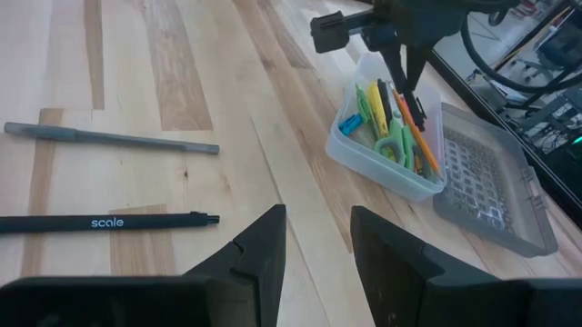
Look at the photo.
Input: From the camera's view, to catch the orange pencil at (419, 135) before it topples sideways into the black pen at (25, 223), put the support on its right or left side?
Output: left
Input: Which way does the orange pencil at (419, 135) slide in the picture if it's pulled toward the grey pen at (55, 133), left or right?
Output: left
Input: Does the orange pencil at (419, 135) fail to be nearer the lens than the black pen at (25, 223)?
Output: yes
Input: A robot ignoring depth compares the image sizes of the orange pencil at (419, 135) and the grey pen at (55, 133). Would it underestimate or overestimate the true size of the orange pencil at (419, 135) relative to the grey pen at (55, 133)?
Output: underestimate
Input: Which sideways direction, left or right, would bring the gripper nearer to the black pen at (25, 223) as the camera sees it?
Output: left
